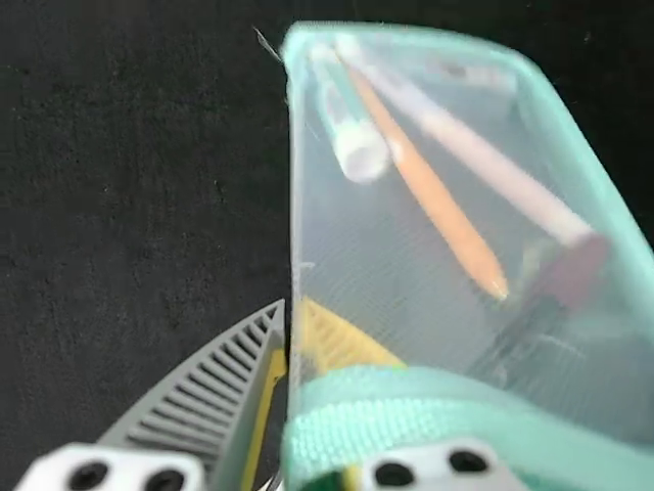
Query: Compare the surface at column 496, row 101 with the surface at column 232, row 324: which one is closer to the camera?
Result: the surface at column 496, row 101
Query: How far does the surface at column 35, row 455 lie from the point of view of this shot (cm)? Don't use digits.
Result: twenty-eight centimetres
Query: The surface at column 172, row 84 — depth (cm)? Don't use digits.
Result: twenty-two centimetres
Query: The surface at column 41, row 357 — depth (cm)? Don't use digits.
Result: twenty-six centimetres
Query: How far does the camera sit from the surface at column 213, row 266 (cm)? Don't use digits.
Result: twenty-five centimetres
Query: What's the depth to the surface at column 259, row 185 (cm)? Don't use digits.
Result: twenty-three centimetres
